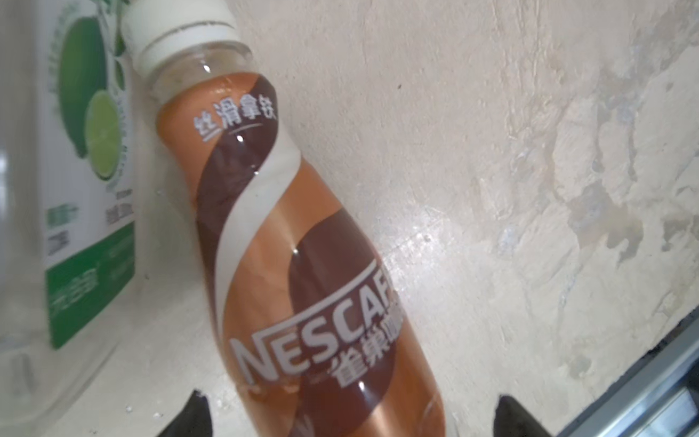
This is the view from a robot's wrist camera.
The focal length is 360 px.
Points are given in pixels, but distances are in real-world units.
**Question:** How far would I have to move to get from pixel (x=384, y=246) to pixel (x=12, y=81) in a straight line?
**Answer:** ~0.120 m

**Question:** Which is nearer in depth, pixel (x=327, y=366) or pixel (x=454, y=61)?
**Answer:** Should be pixel (x=327, y=366).

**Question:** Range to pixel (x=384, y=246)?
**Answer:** Looks like 0.152 m.

